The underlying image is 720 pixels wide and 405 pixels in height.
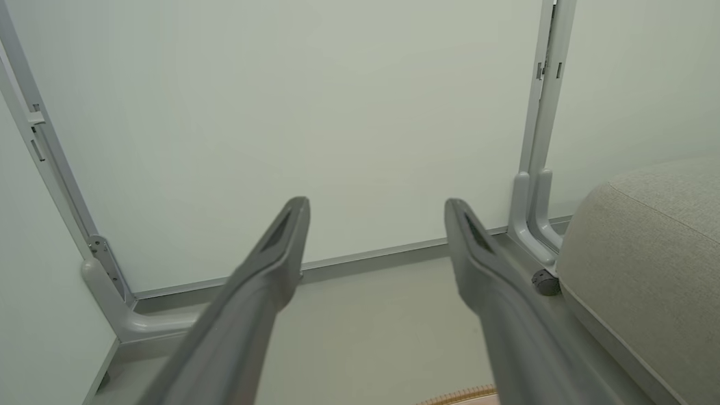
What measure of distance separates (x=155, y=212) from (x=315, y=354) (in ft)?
1.377

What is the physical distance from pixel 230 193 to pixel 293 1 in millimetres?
375

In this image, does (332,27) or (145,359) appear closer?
(332,27)

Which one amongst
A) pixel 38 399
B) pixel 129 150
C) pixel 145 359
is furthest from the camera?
pixel 145 359

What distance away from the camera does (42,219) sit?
1.559ft

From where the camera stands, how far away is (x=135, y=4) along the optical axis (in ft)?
1.641

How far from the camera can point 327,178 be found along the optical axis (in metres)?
0.706

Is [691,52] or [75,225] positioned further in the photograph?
[691,52]

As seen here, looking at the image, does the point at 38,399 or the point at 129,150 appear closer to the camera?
the point at 38,399

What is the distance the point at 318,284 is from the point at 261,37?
1.846 feet

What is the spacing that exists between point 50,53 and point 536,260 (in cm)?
100.4

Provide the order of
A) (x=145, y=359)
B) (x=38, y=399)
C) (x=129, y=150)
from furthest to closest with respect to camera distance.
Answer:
(x=145, y=359) → (x=129, y=150) → (x=38, y=399)

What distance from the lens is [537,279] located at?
2.417 ft

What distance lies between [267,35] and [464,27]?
1.212ft

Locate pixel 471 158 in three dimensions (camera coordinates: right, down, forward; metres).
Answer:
(0.256, -0.102, 0.761)

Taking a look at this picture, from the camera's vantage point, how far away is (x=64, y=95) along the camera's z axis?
0.533m

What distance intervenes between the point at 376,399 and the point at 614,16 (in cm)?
90.1

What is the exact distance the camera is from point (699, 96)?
2.647 feet

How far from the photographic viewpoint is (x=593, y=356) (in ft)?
1.949

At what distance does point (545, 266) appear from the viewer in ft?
2.445

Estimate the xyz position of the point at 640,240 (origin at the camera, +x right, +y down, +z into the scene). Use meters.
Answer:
(0.406, 0.055, 0.468)

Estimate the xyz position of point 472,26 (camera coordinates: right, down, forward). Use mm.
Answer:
(219, -343, 630)

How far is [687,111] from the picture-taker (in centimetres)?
82.2
